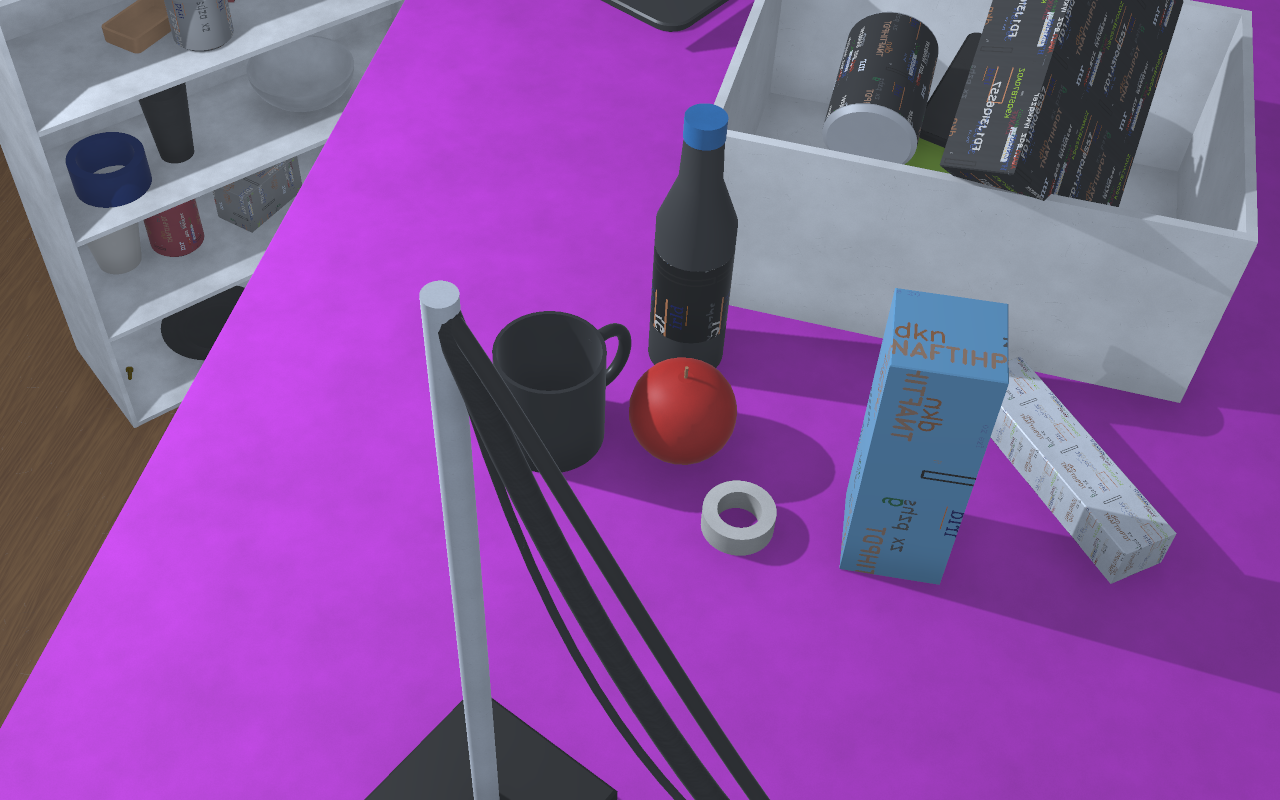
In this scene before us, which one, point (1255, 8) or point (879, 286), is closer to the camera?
point (879, 286)

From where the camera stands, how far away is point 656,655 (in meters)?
0.603

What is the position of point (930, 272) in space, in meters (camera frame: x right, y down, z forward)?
(0.223, -0.098, 1.095)

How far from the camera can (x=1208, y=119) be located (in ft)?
4.023

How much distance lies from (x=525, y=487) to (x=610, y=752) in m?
0.368

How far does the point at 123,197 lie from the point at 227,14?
28.6 centimetres

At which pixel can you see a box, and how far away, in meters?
[1078, 479], 1.021 meters

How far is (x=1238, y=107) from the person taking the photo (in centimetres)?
112.0

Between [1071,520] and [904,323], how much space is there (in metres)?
0.253

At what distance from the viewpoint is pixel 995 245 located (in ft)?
3.477

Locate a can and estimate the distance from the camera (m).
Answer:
(882, 88), 1.084 m

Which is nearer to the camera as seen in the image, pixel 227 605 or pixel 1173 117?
pixel 227 605

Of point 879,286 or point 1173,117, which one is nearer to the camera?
point 879,286

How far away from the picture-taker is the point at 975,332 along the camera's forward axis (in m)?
0.868

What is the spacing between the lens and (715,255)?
102.8cm

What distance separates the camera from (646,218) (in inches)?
49.03

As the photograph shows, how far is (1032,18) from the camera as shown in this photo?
3.276ft

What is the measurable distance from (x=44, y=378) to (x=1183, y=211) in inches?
66.68

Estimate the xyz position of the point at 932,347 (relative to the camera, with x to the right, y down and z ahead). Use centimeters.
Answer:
(17.6, -3.2, 85.9)
